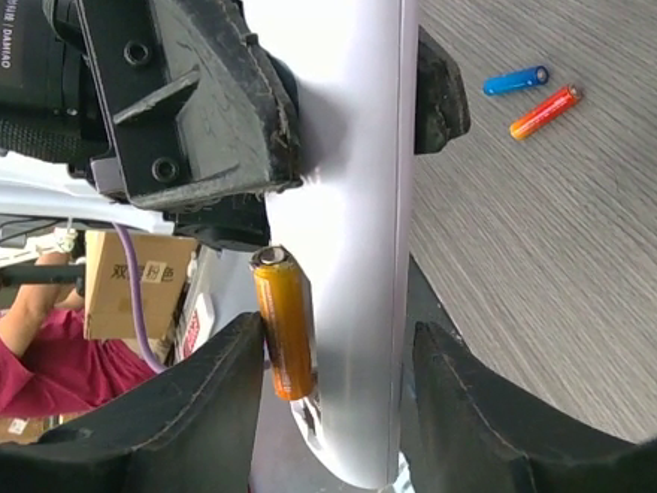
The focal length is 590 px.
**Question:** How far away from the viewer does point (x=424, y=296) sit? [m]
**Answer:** 0.400 m

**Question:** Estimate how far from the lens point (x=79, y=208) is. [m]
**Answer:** 0.415 m

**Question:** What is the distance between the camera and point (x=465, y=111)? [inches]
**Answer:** 3.9 in

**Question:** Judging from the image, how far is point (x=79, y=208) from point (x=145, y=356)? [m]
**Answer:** 0.114 m

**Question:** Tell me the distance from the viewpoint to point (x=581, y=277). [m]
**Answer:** 0.284 m

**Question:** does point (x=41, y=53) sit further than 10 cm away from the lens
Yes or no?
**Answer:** Yes

